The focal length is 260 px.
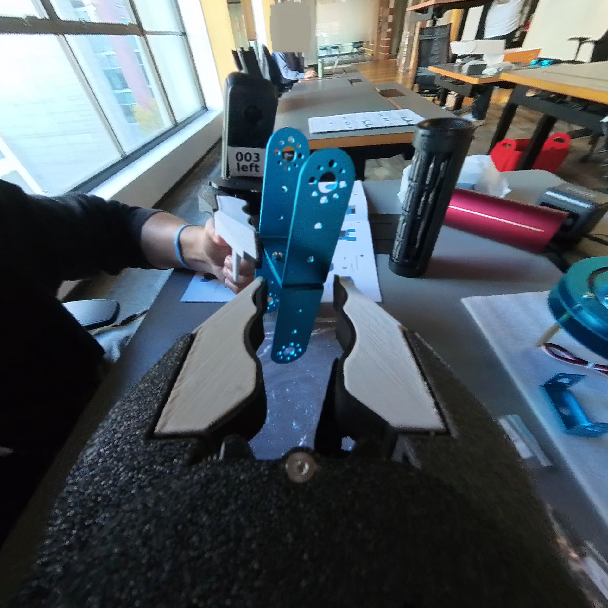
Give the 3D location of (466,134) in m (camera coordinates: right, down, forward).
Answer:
(0.156, -0.163, 0.244)

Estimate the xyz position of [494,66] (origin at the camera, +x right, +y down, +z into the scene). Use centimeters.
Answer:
(142.4, -176.9, 190.4)

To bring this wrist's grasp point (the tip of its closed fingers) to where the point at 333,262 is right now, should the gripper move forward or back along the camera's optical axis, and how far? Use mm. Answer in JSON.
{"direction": "forward", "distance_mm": 251}

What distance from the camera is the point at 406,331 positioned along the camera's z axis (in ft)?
0.30

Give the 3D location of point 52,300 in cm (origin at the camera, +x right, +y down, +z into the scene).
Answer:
(-35.7, -0.5, 36.3)

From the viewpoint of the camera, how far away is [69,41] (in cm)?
188.0

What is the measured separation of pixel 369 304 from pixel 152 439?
85 mm

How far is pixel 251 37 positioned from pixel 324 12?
4.946ft

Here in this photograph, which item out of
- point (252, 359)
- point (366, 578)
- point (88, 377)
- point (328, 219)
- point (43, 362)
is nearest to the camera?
point (366, 578)

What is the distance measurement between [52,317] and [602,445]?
2.029 ft

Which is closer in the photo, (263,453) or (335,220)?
(335,220)

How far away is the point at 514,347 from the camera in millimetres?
274

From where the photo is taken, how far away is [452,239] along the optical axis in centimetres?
42.4

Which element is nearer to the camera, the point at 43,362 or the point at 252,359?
the point at 252,359

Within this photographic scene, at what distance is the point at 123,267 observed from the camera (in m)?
0.45

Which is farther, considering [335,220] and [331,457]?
[331,457]

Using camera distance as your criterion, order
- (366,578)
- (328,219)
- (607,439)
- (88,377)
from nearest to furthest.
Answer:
1. (366,578)
2. (328,219)
3. (607,439)
4. (88,377)

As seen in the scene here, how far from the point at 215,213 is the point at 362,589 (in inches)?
7.82

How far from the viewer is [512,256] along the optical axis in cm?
38.2

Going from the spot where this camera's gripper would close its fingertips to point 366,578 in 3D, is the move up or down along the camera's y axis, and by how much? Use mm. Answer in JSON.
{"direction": "down", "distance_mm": 56}

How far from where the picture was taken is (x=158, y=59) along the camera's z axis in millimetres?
2932

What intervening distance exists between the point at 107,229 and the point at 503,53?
321.0 centimetres

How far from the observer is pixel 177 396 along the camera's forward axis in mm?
70

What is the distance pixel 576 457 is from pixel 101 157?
3.04 m

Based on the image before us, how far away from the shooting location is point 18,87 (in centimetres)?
156.6

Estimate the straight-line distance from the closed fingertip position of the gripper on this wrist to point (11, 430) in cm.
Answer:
38.4

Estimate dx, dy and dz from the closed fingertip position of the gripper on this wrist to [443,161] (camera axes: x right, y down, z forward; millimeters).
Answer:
(144, -132, 111)
